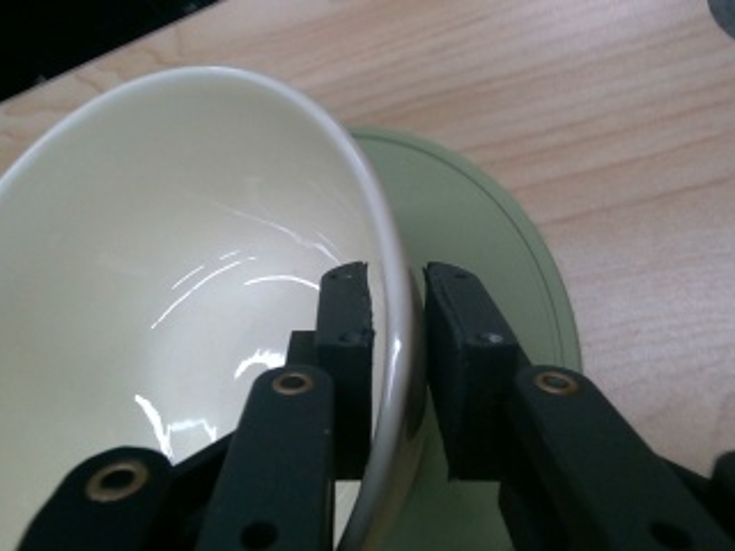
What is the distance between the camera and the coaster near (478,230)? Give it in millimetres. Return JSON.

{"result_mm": 134}

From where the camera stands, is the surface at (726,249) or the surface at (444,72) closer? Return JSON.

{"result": "surface at (726,249)"}

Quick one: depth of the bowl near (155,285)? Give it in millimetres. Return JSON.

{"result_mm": 142}

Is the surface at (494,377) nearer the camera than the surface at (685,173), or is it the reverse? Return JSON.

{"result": "surface at (494,377)"}

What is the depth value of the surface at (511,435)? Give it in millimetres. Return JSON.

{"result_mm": 66}

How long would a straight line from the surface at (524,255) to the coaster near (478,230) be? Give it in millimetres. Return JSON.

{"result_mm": 14}

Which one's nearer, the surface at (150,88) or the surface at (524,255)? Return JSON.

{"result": "surface at (150,88)"}

